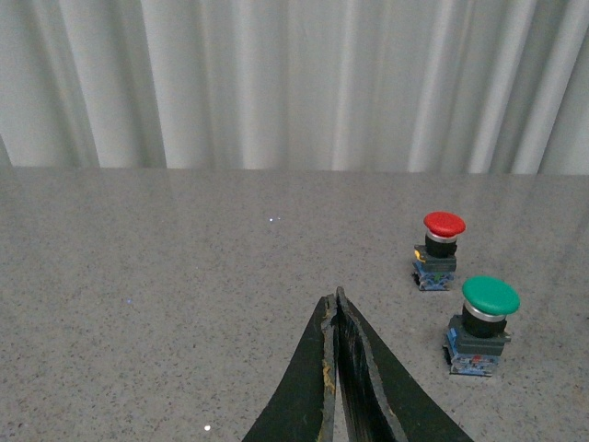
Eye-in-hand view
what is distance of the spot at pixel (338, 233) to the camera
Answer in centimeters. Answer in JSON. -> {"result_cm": 48.2}
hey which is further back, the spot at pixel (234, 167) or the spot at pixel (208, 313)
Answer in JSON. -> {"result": "spot at pixel (234, 167)"}
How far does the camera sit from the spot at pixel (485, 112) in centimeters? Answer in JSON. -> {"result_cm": 62.1}
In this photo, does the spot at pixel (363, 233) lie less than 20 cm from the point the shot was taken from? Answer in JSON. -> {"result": false}
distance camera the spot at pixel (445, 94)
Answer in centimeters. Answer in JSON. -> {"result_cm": 61.2}
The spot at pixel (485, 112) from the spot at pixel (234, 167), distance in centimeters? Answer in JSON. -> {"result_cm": 45.3}
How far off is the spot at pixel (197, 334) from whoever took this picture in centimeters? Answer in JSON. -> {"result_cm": 32.5}
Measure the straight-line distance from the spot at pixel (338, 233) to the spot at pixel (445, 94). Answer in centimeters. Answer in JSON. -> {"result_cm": 32.9}
